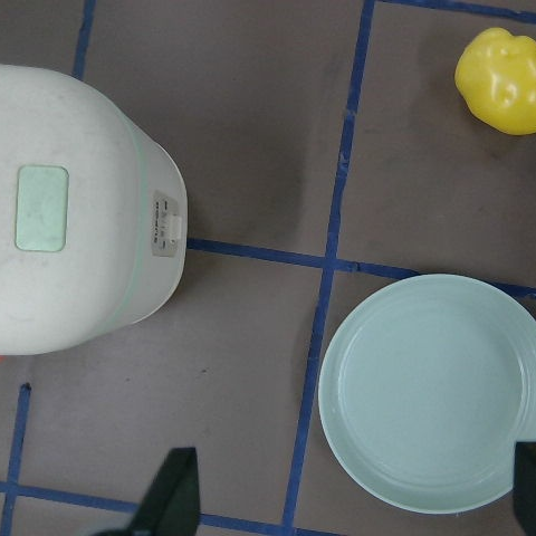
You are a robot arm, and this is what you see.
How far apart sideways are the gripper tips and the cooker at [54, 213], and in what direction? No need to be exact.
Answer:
left 15 centimetres
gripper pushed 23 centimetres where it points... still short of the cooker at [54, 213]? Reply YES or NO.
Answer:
NO
